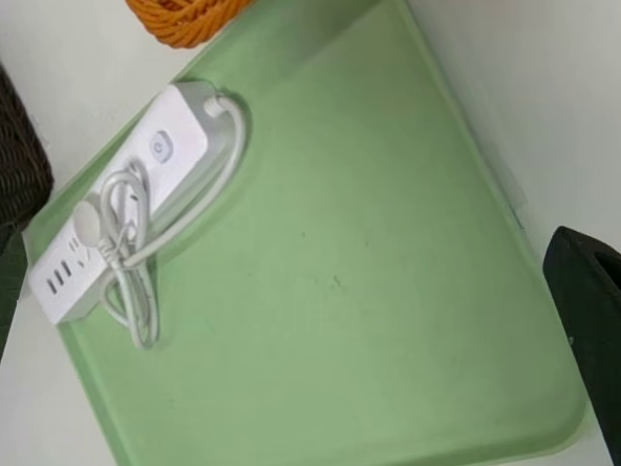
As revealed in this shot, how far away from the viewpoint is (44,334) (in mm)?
583

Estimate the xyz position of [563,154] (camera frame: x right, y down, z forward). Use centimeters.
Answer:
(10.7, -3.3, 30.8)

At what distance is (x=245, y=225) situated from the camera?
41.8 cm

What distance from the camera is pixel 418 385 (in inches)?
14.48

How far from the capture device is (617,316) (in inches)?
3.82

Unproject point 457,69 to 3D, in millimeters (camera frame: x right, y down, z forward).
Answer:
(66, -74, 328)

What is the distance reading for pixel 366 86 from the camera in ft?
1.161

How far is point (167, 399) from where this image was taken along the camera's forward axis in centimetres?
49.4

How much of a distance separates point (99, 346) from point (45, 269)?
0.257 feet

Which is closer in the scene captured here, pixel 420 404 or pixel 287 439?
pixel 420 404

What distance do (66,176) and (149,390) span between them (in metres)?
0.178

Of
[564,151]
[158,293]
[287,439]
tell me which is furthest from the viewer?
[158,293]

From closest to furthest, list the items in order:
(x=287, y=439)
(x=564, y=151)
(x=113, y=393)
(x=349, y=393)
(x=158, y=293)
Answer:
(x=564, y=151), (x=349, y=393), (x=287, y=439), (x=158, y=293), (x=113, y=393)

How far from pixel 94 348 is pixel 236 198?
0.211 m

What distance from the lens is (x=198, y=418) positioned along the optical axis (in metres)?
0.477

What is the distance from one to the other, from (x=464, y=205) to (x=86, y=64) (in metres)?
0.292

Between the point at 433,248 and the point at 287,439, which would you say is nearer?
the point at 433,248

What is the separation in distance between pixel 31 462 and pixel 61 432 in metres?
0.085

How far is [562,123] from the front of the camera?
1.005ft

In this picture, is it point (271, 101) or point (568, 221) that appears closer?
point (568, 221)

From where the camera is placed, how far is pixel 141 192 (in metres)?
0.409

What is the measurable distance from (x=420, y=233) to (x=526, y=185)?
56mm

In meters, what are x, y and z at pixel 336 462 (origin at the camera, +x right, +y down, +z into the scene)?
(0.015, 0.139, 0.411)
